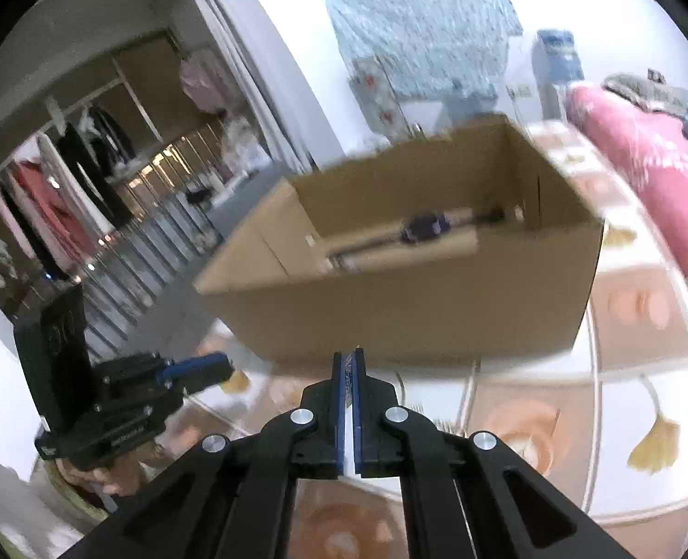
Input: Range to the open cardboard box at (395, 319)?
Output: approximately 17.8 centimeters
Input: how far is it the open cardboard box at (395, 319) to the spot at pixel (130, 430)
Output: approximately 18.1 centimeters
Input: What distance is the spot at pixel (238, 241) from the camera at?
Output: approximately 29.1 centimeters
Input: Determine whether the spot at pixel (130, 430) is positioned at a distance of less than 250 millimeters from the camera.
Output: yep
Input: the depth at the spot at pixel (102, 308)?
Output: approximately 169.5 centimeters
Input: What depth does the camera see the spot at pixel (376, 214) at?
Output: approximately 37.3 centimeters
